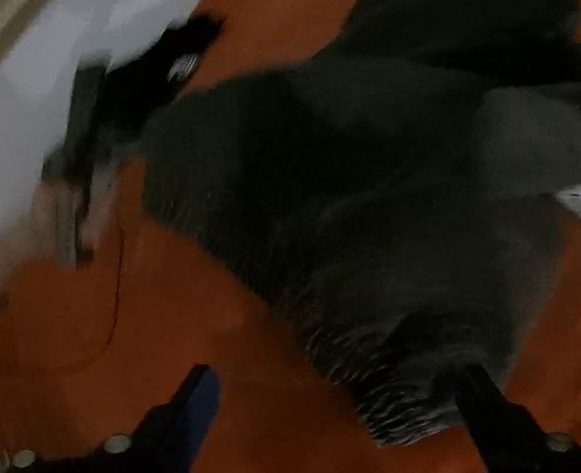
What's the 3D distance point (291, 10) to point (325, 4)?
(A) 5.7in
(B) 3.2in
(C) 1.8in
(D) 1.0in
B
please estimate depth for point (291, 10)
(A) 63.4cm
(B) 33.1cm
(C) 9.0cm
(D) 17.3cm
A
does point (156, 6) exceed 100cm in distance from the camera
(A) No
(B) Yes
A
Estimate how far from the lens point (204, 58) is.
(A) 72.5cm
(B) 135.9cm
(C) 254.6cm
A
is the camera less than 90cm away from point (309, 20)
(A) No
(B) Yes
B
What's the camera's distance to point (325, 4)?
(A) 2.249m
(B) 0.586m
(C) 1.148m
B
